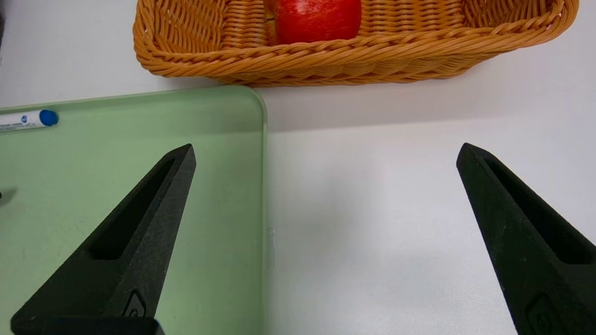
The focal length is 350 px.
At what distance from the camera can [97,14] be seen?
384 millimetres

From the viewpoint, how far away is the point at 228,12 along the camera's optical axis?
13.46 inches

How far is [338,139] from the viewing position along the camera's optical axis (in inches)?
11.70

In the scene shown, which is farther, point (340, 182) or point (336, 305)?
point (340, 182)

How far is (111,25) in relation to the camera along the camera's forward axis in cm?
37.6

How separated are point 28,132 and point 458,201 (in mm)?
408

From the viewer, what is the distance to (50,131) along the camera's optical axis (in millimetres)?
338

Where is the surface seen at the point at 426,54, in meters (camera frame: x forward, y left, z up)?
(0.218, -0.081, 0.072)

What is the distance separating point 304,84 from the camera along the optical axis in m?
0.312

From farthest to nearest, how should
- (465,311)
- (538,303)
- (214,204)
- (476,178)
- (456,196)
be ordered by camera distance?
(214,204)
(456,196)
(465,311)
(476,178)
(538,303)

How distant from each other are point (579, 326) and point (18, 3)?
0.564m

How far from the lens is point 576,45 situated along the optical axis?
29.8 cm

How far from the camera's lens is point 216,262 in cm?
27.4

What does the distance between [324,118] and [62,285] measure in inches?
10.26

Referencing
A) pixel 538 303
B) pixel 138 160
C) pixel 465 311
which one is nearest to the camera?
pixel 538 303

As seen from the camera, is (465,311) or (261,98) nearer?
(465,311)

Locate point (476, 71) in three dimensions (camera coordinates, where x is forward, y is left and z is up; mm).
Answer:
(302, -157, 84)

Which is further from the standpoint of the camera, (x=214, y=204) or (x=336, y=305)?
(x=214, y=204)

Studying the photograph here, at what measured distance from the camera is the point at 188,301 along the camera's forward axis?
267mm

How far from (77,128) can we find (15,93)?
96 millimetres

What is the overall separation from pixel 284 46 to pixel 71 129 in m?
0.243

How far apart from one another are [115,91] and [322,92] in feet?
0.687

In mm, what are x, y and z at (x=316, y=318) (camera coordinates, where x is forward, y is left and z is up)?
(252, -14, -111)
